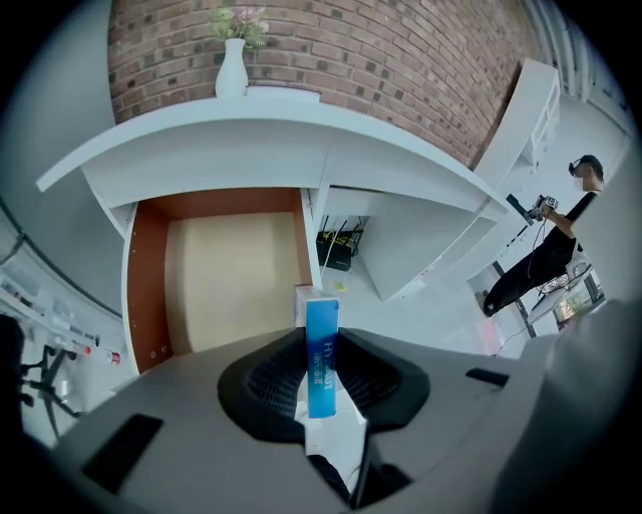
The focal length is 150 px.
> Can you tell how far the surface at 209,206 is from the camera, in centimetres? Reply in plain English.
Judging by eye, the surface at 209,206 is 22.6 cm from the camera.
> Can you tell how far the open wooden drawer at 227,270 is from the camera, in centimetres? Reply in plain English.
Judging by eye, the open wooden drawer at 227,270 is 23.7 cm from the camera.
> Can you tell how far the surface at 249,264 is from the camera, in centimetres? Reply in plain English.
Judging by eye, the surface at 249,264 is 25.0 cm from the camera.
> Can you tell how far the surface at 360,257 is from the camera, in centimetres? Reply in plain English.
Judging by eye, the surface at 360,257 is 97.6 cm from the camera.
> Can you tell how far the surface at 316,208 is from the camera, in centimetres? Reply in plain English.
Judging by eye, the surface at 316,208 is 19.6 cm from the camera.
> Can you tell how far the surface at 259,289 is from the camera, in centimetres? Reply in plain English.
Judging by eye, the surface at 259,289 is 24.6 cm from the camera.
